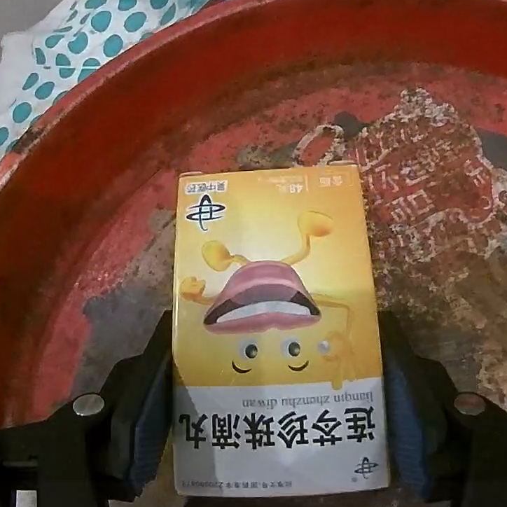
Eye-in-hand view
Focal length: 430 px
<question>How far is the yellow box at (276,339) located from the red tray at (13,184)? [inches]</question>
<answer>~3.7 inches</answer>
<question>How wide is the yellow box from the gripper's point of view? [inches]</question>
<answer>~1.9 inches</answer>
<question>please estimate depth for the red tray
[inches]</question>
<answer>~4.6 inches</answer>
